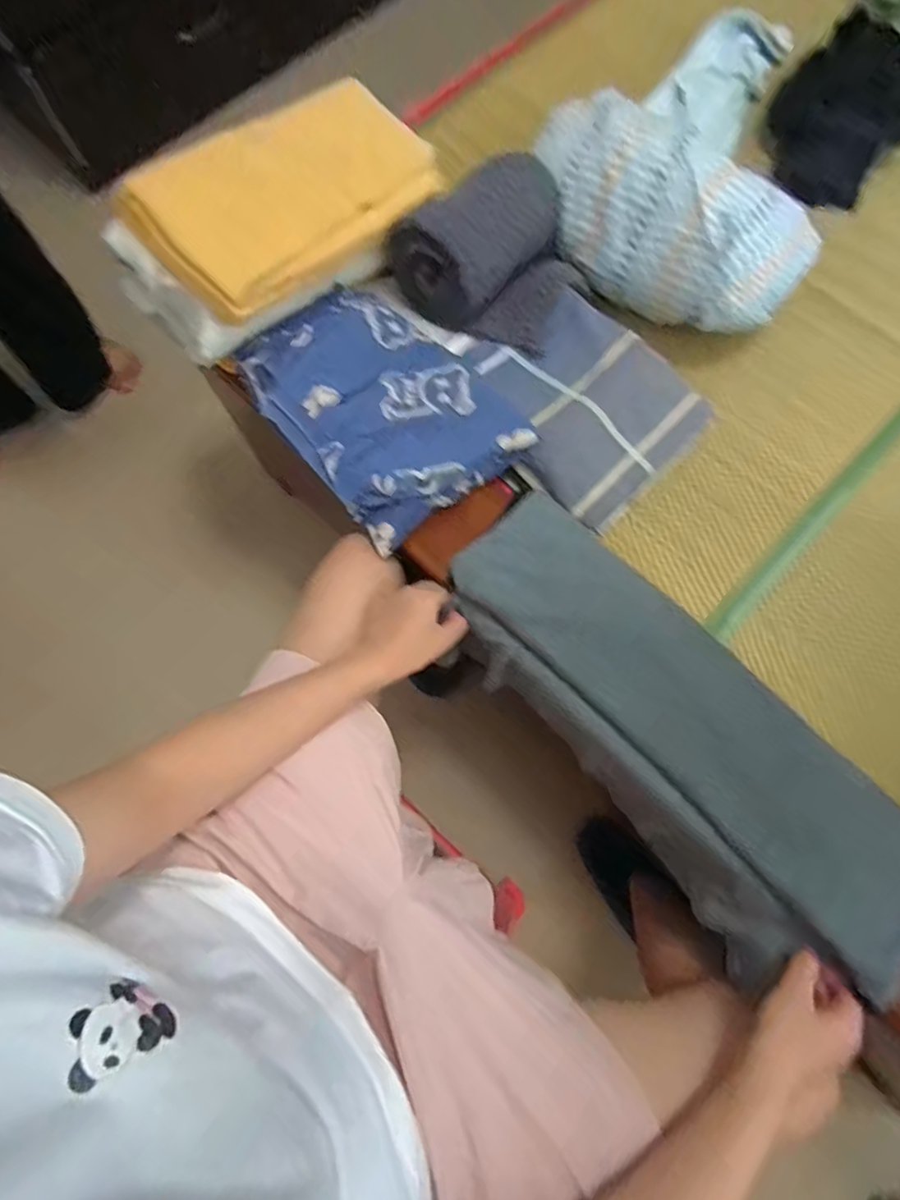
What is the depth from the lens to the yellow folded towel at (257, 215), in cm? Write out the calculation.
Edge pixels: (160, 263), (404, 123)
True span parallel to the image plane ≈ 28.4 cm
Span in pixels = √((404 − 160)² + (263 − 123)²) = 281 px
Focal length ≈ 590 px
Depth = focal length × true span ÷ span in pixels = 590 × 28.4 ÷ 281 = 59.6 cm
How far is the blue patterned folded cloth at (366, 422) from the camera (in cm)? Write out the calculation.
Edge pixels: (304, 308), (465, 496)
True span parallel to the image plane ≈ 25.6 cm
Span in pixels = √((465 − 304)² + (496 − 308)²) = 248 px
Depth = focal length × true span ÷ span in pixels = 590 × 25.6 ÷ 248 = 60.9 cm
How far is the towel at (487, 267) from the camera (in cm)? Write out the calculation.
Edge pixels: (400, 294), (557, 189)
True span parallel to the image plane ≈ 21.1 cm
Span in pixels = √((557 − 400)² + (294 − 189)²) = 189 px
Depth = focal length × true span ÷ span in pixels = 590 × 21.1 ÷ 189 = 65.9 cm
